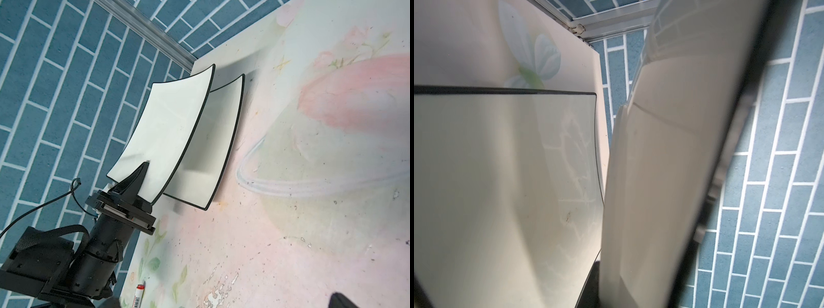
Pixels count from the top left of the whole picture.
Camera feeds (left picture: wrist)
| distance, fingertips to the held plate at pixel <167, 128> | 32 cm. |
